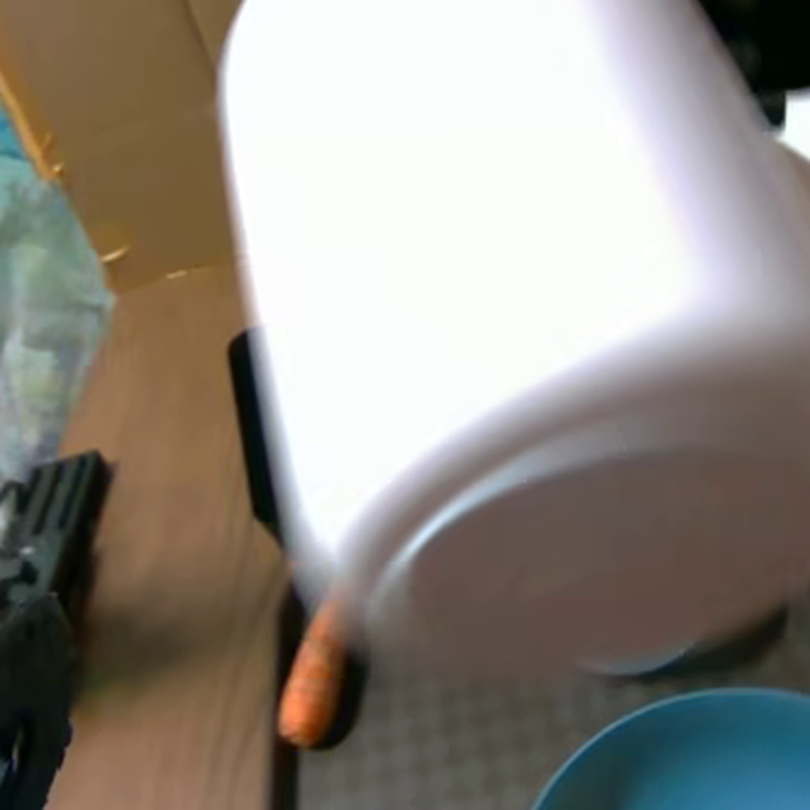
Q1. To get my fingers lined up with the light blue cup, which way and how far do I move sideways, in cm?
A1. Seen from the wrist camera, the light blue cup is offset from the fingertips by 13 cm to the right.

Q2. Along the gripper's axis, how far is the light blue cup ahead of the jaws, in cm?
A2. Looking down the gripper's axis, the fingertips are behind the light blue cup by 18 cm.

